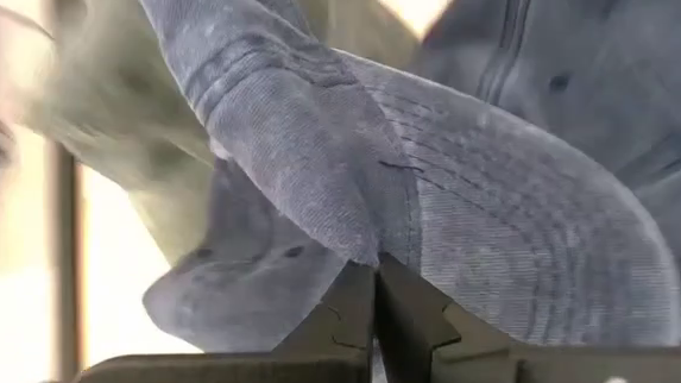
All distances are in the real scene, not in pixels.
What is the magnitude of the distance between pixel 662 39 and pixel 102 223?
44.5cm

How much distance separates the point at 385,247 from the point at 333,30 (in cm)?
15.9

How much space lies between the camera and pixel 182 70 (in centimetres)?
12.7

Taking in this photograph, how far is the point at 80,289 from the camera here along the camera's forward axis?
1.280ft

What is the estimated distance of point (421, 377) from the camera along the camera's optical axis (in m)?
0.064

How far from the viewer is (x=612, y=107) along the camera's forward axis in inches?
7.54

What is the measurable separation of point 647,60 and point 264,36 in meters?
0.184

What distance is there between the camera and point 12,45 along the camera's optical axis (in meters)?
0.399

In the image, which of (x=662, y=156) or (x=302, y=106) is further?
(x=662, y=156)

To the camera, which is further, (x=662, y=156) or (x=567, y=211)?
(x=662, y=156)

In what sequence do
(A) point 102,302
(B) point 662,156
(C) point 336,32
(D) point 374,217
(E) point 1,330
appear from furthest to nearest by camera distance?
1. (E) point 1,330
2. (A) point 102,302
3. (C) point 336,32
4. (B) point 662,156
5. (D) point 374,217

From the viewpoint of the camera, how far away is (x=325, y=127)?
0.115 metres

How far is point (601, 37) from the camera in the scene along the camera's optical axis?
0.635 ft

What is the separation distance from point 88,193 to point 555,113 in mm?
407

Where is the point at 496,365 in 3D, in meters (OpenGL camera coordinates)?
(0.016, -0.018, -0.040)

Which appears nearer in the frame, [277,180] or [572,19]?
[277,180]

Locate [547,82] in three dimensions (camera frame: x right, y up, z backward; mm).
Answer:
(105, 55, -197)

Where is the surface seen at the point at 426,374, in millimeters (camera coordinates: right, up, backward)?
(14, -29, -61)

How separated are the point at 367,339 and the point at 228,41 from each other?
10.2 cm

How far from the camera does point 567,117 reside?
7.70 inches

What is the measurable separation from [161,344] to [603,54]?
0.403 metres

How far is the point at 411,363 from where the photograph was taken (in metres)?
0.069

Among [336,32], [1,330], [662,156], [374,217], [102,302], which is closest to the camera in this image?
[374,217]
